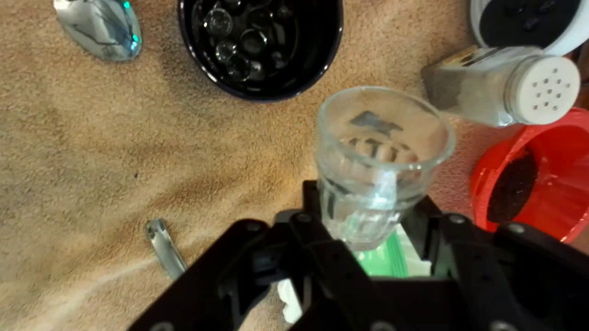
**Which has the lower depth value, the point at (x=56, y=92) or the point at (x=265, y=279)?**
The point at (x=265, y=279)

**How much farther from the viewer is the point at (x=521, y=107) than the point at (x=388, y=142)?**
Roughly 46 millimeters

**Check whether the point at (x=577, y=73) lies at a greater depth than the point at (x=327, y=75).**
No

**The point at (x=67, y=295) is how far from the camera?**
Roughly 292 millimeters

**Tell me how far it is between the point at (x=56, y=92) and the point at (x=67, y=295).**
Roughly 173 millimeters

